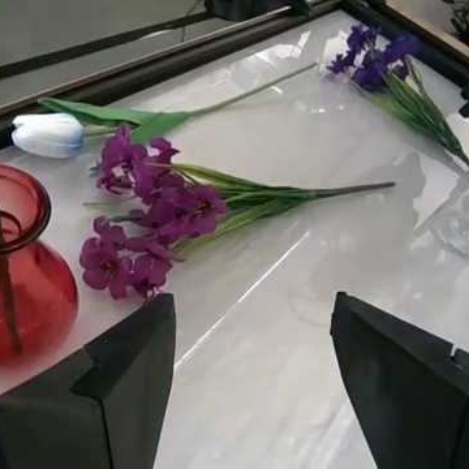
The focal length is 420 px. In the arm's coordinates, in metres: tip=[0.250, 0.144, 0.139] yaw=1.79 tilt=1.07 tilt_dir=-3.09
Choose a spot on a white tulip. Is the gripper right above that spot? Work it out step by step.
White tulip: at (48, 133)
Where the gripper would land: (159, 449)
Gap right in the image ≈ -0.099 m
Gap up in the image ≈ 0.183 m
Image right, in the arm's axes = (cos(yaw), sin(yaw)) = (cos(1.79), sin(1.79)) = (-0.217, 0.976)
Image up, in the arm's axes = (-sin(yaw), cos(yaw)) = (-0.976, -0.217)
Move = gap right · image right + gap up · image up = -0.099 · (-0.217, 0.976) + 0.183 · (-0.976, -0.217) = (-0.157, -0.136) m
Target = tip + move = (0.250, 0.144) + (-0.157, -0.136) = (0.093, 0.008) m
Length of the move = √((-0.157)² + (-0.136)²) = 0.208 m
Lined up (within 0.02 m)? 0.208 ≥ 0.02, so no
